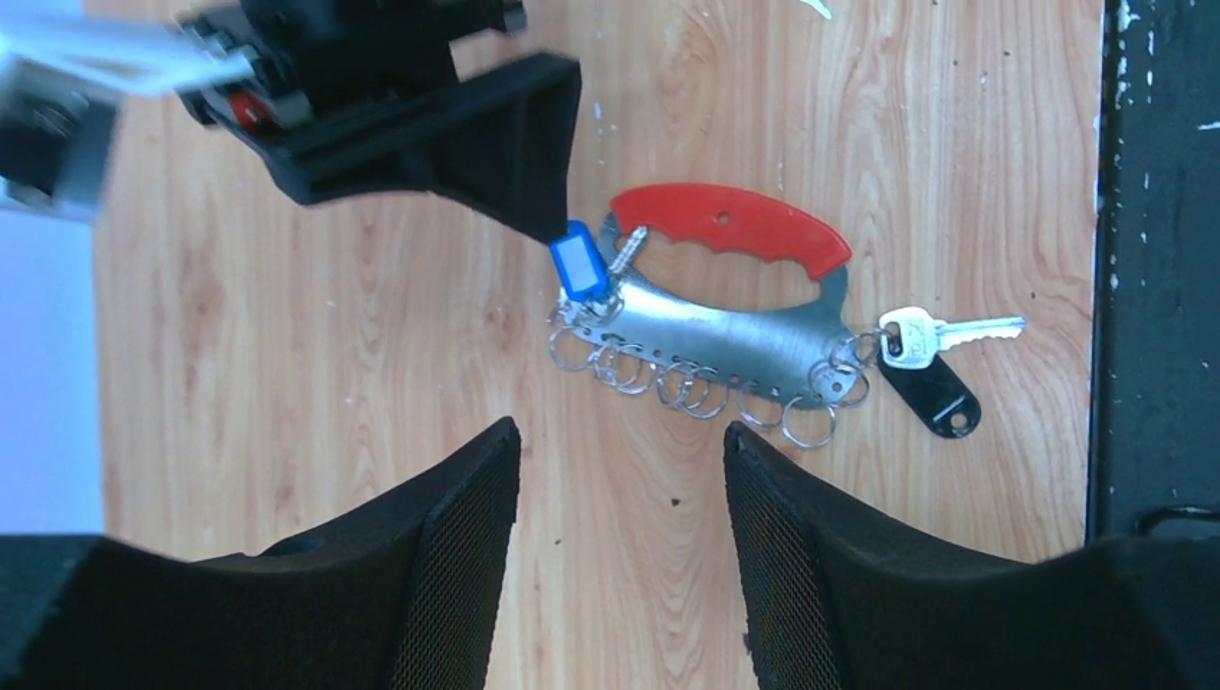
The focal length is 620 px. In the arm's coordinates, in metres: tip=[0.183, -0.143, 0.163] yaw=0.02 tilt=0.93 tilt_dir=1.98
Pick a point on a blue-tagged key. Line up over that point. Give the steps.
Blue-tagged key: at (577, 259)
Where the gripper would land: (771, 384)
Error right in the picture ≈ -0.096 m
Error up in the picture ≈ 0.058 m
Picture right, in the arm's axes = (cos(yaw), sin(yaw)) = (cos(0.02), sin(0.02)) = (1.000, 0.020)
Picture up, in the arm's axes = (-sin(yaw), cos(yaw)) = (-0.020, 1.000)
Move = error right × picture right + error up × picture up = -0.096 × (1.000, 0.020) + 0.058 × (-0.020, 1.000) = (-0.097, 0.056) m
Goal = tip + move = (0.183, -0.143) + (-0.097, 0.056) = (0.086, -0.087) m
Distance to move = √((-0.097)² + 0.056²) = 0.112 m
Already lined up (within 0.02 m)? 0.112 ≥ 0.02, so no
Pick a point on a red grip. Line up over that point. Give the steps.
Red grip: at (730, 219)
Where the gripper would land: (771, 384)
Error right in the picture ≈ -0.021 m
Error up in the picture ≈ 0.076 m
Picture right, in the arm's axes = (cos(yaw), sin(yaw)) = (cos(0.02), sin(0.02)) = (1.000, 0.020)
Picture up, in the arm's axes = (-sin(yaw), cos(yaw)) = (-0.020, 1.000)
Move = error right × picture right + error up × picture up = -0.021 × (1.000, 0.020) + 0.076 × (-0.020, 1.000) = (-0.023, 0.076) m
Goal = tip + move = (0.183, -0.143) + (-0.023, 0.076) = (0.160, -0.067) m
Distance to move = √((-0.023)² + 0.076²) = 0.079 m
Already lined up (within 0.02 m)? 0.079 ≥ 0.02, so no
